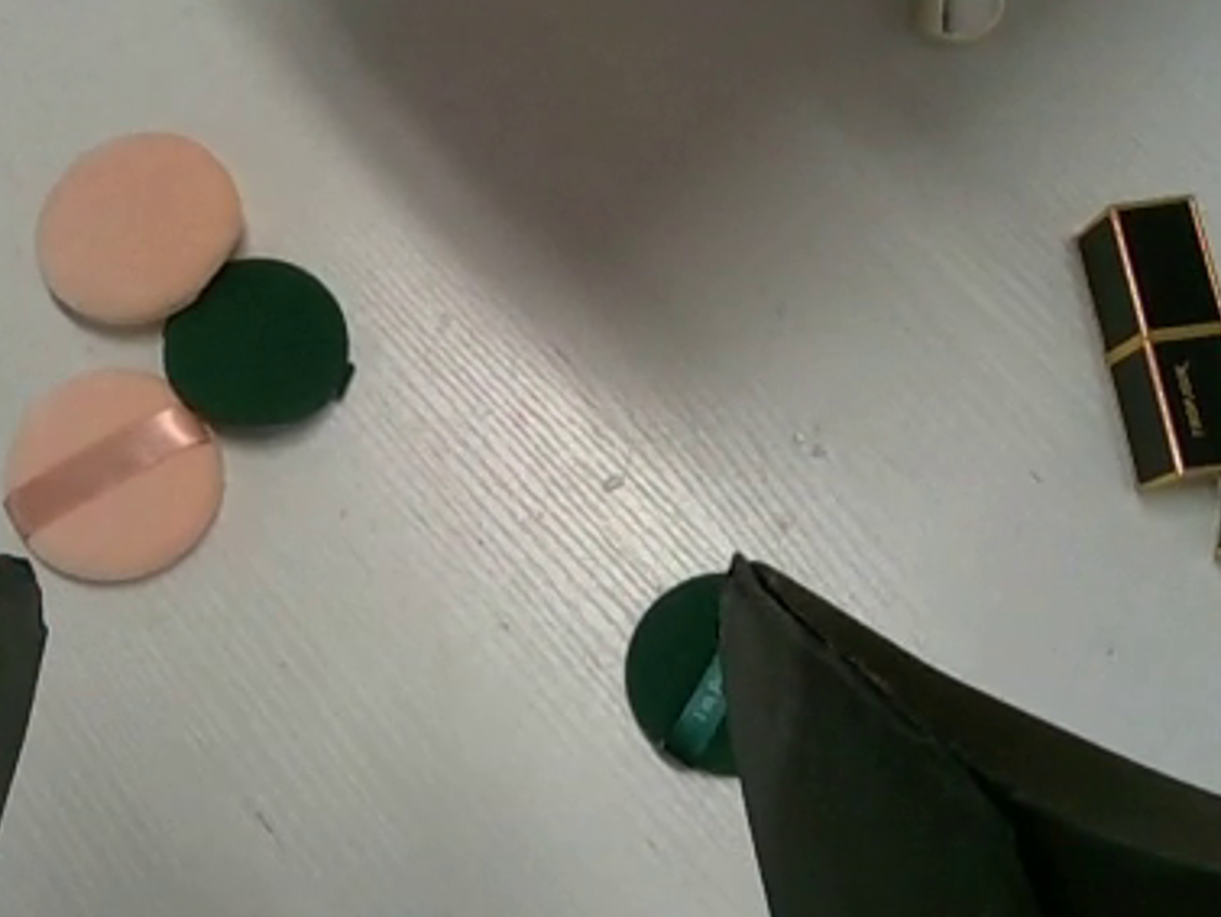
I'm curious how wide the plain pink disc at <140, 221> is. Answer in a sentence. It's about 6.0 cm across.
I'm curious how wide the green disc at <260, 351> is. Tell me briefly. About 4.9 cm across.
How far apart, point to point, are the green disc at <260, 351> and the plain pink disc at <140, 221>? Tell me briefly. About 5.2 cm apart.
